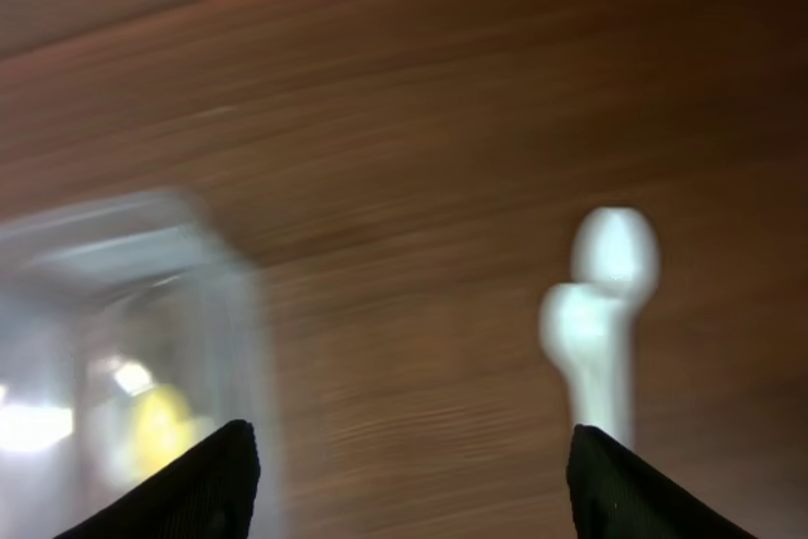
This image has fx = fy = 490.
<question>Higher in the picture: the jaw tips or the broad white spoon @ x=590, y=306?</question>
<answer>the broad white spoon @ x=590, y=306</answer>
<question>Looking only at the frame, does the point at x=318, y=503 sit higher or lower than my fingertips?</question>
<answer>lower</answer>
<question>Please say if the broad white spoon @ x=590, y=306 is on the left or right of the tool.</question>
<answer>right</answer>
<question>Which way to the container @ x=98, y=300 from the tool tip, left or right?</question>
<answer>left</answer>
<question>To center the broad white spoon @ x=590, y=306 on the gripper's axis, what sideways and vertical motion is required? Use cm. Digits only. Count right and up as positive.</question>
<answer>[10.8, -7.3]</answer>
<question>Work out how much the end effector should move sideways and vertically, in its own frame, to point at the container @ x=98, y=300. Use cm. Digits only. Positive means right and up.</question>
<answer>[-21.0, -8.2]</answer>
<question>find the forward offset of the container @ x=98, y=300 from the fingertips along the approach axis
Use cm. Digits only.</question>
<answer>21.0</answer>
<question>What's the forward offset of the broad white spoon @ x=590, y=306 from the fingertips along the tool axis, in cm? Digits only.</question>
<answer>18.9</answer>
